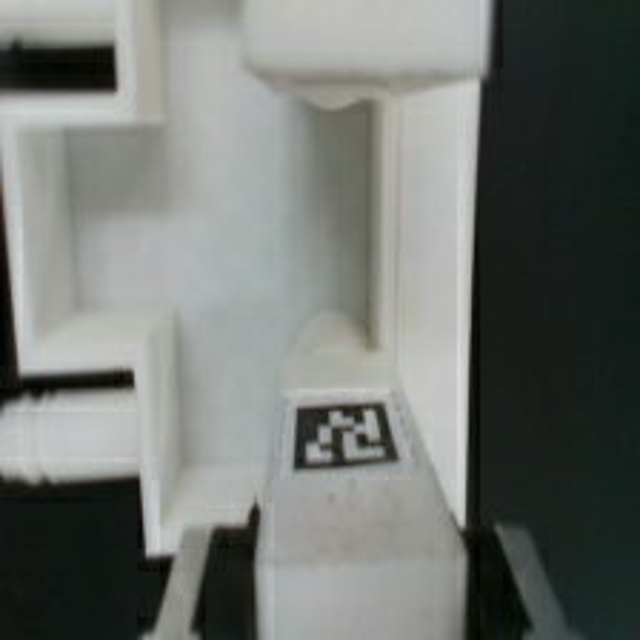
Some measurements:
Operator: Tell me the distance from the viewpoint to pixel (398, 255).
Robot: Approx. 12.4 cm
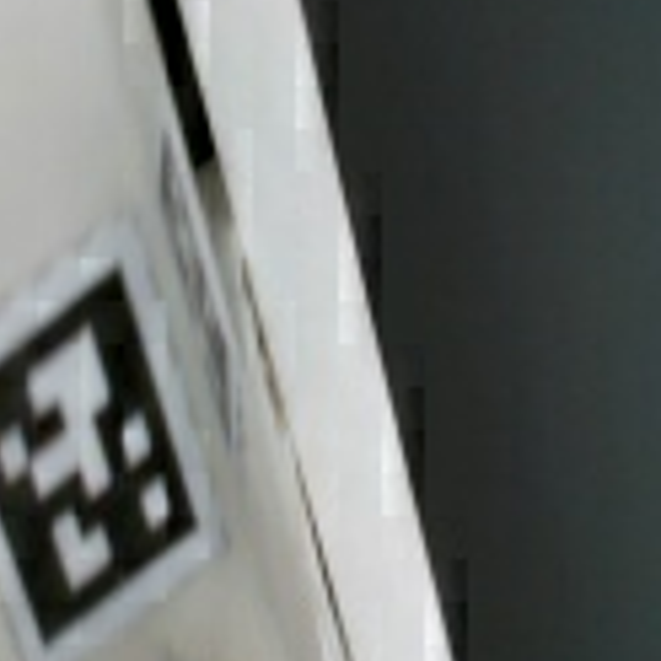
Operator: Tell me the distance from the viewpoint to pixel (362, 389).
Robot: Approx. 17.8 cm
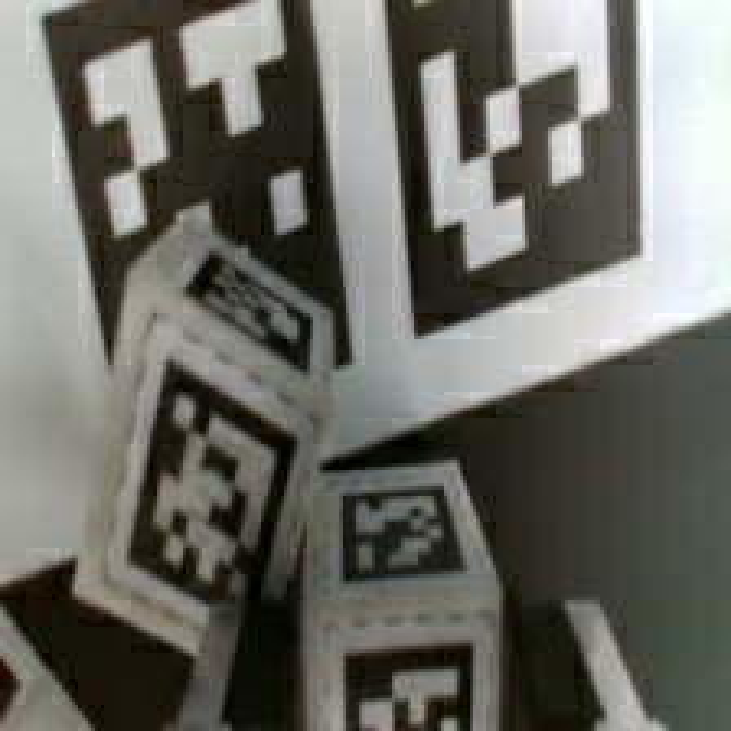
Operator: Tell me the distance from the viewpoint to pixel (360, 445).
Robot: Approx. 11.1 cm
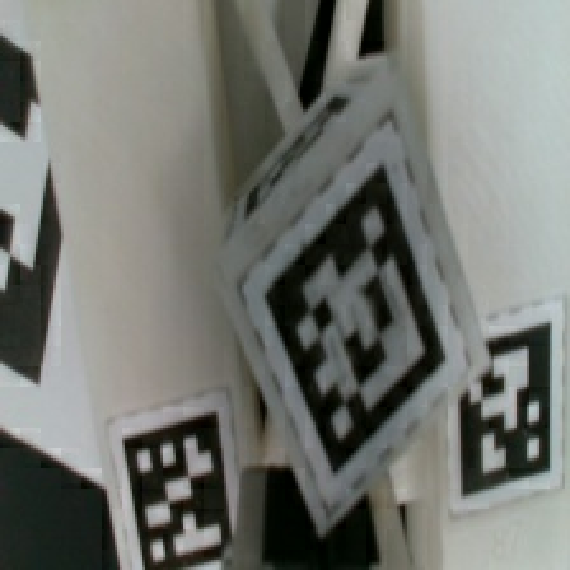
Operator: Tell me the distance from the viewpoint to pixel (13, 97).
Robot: Approx. 10.2 cm
